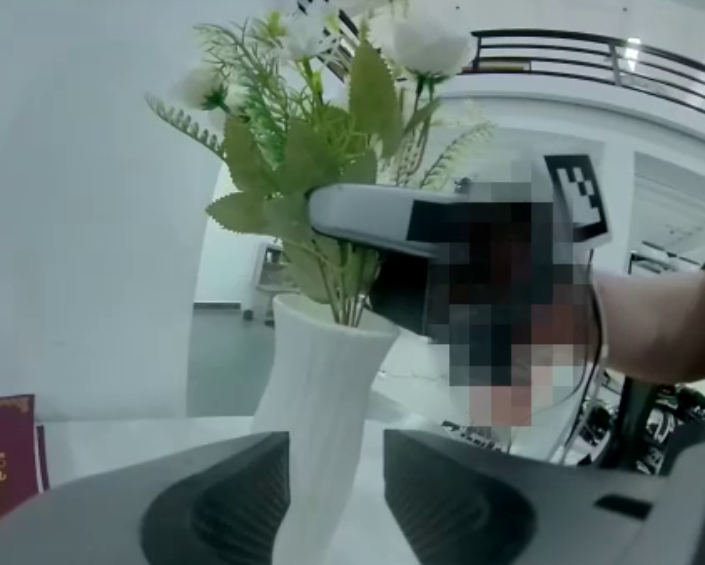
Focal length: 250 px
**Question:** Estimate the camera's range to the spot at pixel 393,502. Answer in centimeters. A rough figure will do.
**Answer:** Approximately 8 centimeters

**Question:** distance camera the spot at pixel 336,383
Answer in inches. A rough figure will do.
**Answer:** Approximately 5 inches

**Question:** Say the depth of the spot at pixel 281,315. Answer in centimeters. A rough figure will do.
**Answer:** Approximately 13 centimeters

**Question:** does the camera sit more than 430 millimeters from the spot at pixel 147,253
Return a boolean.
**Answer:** False

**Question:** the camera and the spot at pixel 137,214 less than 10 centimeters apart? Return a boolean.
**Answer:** False

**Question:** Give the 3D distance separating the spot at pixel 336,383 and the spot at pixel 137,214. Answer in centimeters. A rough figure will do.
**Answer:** Approximately 30 centimeters

